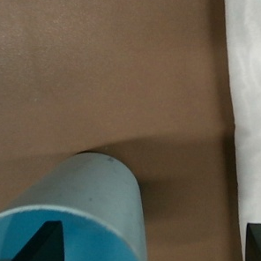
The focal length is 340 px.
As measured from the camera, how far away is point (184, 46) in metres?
0.187

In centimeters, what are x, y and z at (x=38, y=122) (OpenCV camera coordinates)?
(-5.4, -0.5, 21.0)

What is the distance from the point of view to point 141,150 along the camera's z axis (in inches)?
8.17

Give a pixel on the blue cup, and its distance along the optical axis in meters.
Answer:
(72,242), 0.215 meters

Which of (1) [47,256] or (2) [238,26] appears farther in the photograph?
(2) [238,26]

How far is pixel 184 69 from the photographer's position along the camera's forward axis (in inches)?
7.49

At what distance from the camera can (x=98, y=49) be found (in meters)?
0.193

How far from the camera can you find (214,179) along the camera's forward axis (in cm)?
20.8

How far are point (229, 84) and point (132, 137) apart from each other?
0.065m

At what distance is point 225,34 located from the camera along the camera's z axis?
0.581ft

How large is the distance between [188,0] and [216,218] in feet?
0.439

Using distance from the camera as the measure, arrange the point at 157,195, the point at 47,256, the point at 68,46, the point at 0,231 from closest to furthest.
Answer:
the point at 47,256, the point at 0,231, the point at 68,46, the point at 157,195

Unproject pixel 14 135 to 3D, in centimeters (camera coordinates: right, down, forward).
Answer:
(-6.8, 0.3, 21.4)

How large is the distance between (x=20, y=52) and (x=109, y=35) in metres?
0.051

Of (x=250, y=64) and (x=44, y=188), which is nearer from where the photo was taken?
(x=44, y=188)

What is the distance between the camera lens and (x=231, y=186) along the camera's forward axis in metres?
0.208

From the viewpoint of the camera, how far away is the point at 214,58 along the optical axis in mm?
187

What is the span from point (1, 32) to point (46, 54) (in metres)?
0.027
